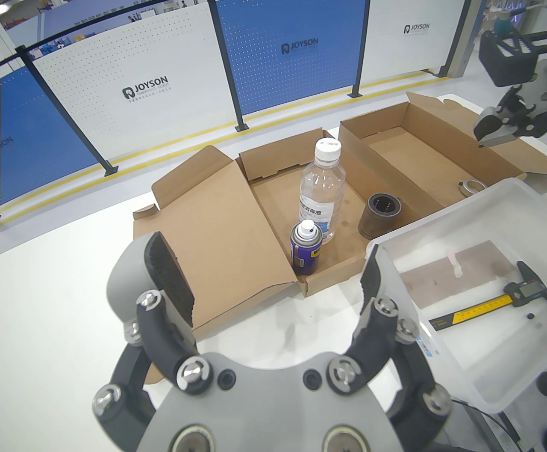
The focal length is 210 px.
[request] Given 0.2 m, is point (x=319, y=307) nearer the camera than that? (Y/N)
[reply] N
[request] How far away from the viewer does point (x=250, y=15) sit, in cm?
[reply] 160.3
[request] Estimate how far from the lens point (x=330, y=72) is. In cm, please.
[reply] 216.3
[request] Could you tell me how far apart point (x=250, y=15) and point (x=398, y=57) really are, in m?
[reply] 1.813
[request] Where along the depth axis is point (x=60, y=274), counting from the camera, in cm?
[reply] 40.5
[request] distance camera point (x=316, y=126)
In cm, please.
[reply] 209.4
